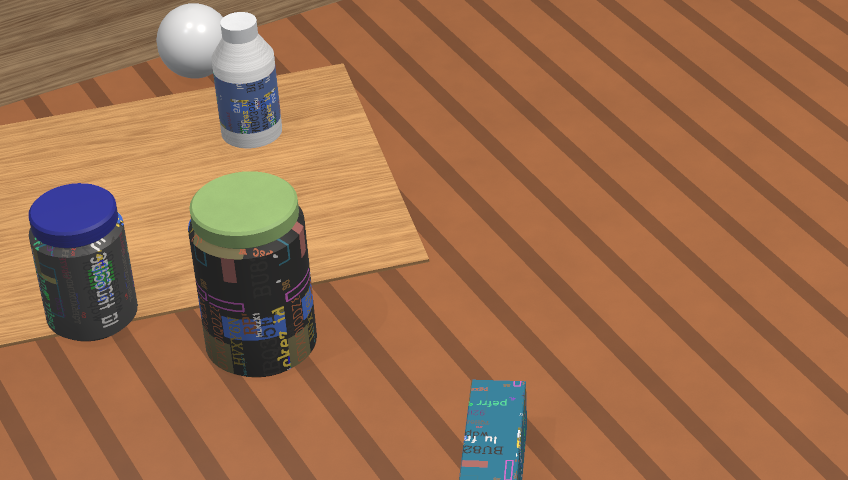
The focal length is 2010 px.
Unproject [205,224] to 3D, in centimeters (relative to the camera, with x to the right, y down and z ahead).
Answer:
(-15.3, -1.1, 141.0)

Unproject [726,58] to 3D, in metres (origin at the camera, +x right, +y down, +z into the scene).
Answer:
(0.270, -0.162, 1.798)

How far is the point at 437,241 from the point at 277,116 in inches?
8.13

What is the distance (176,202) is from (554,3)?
1.452 ft

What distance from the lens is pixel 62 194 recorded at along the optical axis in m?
1.495

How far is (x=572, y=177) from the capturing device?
166.4cm

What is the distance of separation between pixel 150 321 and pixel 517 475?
0.356 metres

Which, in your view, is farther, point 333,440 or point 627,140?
point 627,140

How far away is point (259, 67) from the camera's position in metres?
1.675

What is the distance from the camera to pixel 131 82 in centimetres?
181.6

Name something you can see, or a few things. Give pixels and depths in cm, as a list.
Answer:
- jar [82,262]: 147.0 cm
- bottle [246,84]: 167.8 cm

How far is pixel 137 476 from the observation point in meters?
1.405

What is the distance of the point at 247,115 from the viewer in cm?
169.7

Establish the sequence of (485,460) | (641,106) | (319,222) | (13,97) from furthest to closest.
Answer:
(13,97) > (641,106) > (319,222) > (485,460)

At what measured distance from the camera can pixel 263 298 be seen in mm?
1432

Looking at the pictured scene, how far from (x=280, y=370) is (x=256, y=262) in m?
0.103

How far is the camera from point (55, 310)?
150.4 cm

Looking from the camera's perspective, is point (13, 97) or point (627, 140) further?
point (13, 97)
